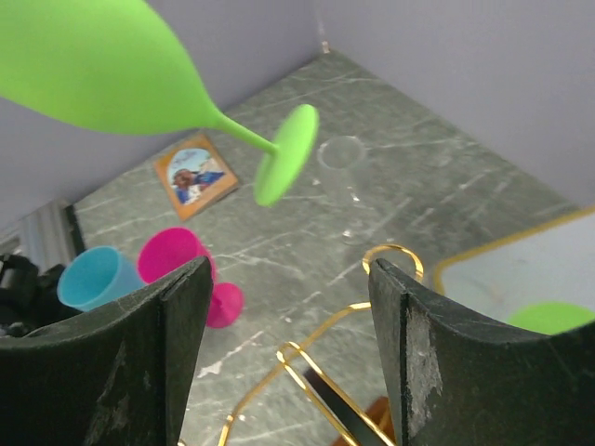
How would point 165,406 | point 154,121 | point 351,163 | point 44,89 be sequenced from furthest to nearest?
point 351,163
point 154,121
point 44,89
point 165,406

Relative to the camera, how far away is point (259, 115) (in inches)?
32.09

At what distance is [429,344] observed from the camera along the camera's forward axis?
2.98 inches

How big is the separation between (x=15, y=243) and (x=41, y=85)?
779 millimetres

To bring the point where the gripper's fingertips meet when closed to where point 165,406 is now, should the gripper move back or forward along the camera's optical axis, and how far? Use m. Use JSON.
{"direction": "back", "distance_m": 0.052}

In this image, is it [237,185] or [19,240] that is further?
[19,240]

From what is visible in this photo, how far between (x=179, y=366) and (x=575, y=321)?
0.236m

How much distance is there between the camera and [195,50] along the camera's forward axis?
2.508ft

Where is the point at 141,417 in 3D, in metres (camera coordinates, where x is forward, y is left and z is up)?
(0.085, 0.038, -0.046)

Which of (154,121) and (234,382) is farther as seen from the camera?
(234,382)

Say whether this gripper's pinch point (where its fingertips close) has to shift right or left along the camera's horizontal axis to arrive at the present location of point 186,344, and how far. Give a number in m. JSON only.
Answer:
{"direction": "left", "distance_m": 0.035}

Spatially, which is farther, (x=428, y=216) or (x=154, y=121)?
(x=428, y=216)

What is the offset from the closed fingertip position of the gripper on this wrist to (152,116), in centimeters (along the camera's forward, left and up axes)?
(4.6, 7.9, 7.3)

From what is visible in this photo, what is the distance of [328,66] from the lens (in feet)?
2.822

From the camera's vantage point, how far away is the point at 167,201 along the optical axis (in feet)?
2.395

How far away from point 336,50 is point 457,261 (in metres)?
0.688

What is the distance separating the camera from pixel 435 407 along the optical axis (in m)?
0.074

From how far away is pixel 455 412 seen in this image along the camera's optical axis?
6.7cm

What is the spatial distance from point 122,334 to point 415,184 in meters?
0.598

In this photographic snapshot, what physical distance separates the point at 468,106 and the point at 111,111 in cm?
59.2

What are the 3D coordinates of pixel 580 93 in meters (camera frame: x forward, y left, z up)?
(0.443, -0.339, 0.156)

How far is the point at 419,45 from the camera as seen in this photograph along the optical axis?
63.8 cm

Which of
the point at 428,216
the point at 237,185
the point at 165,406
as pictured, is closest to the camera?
the point at 165,406

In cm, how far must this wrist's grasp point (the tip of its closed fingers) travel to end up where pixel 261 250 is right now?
47.4

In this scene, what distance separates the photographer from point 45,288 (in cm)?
60.9

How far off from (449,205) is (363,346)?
0.864 feet

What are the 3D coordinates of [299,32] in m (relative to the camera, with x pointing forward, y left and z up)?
(0.865, 0.011, 0.448)
